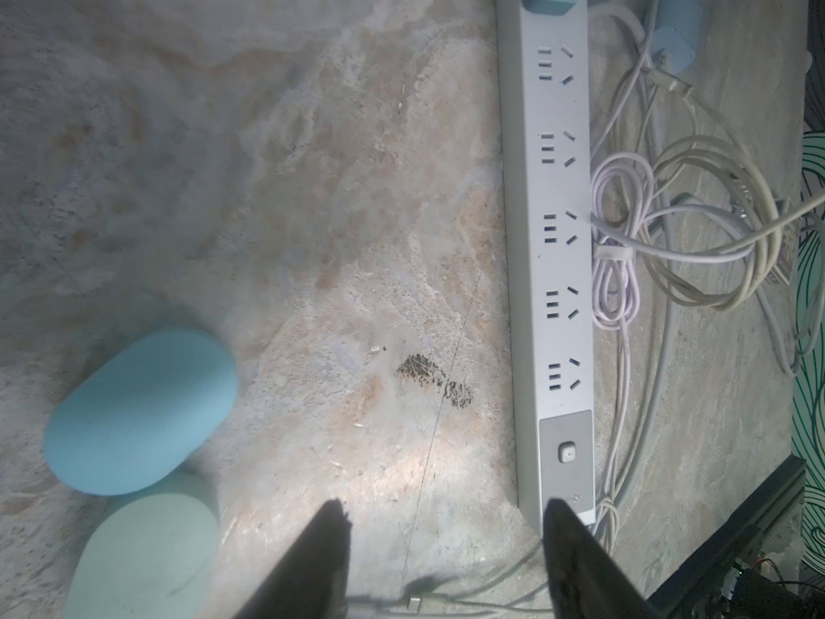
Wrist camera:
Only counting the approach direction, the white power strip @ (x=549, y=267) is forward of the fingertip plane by 135 millimeters.
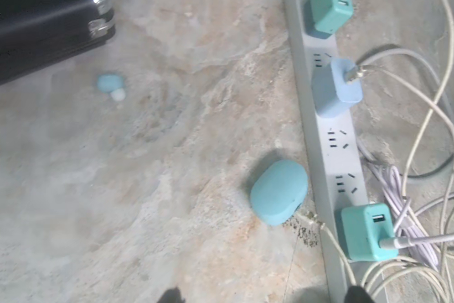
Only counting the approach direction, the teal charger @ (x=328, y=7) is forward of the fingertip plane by 260 millimeters.
